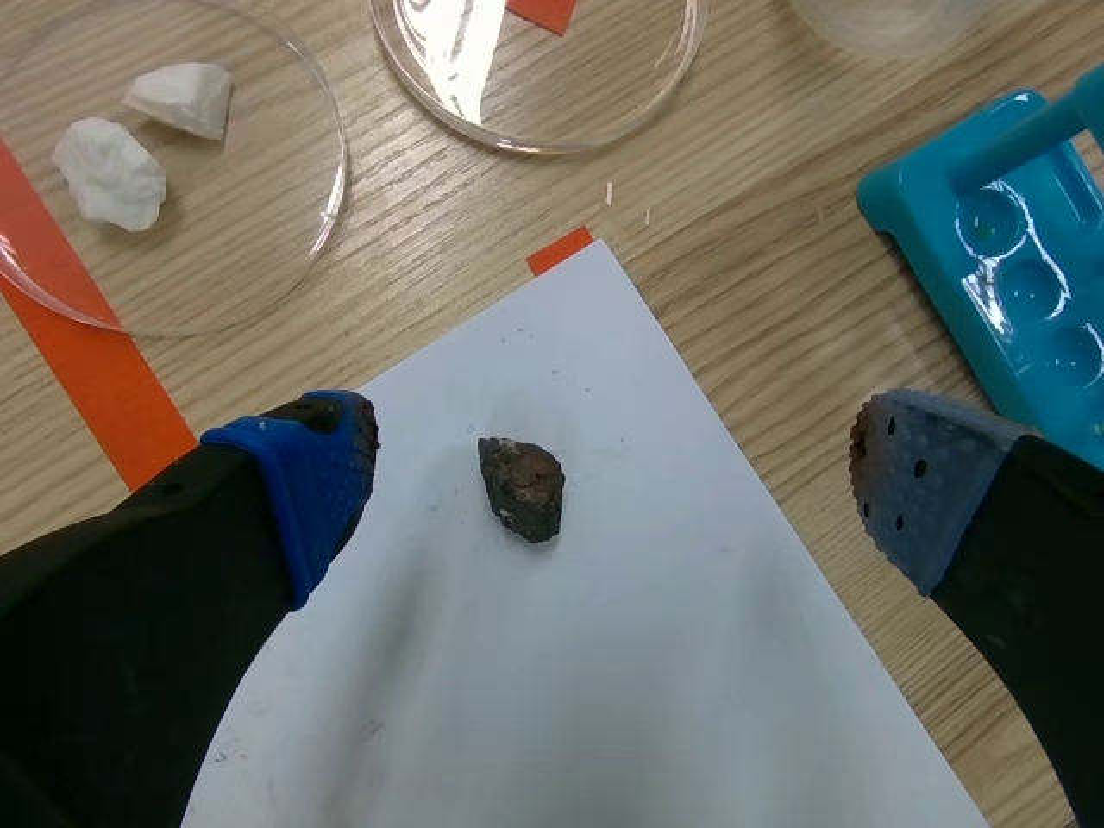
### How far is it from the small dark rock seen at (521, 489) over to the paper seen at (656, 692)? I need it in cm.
6.8 centimeters

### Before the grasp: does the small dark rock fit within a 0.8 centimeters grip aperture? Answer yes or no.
No

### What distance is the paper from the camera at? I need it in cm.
17.8 centimeters

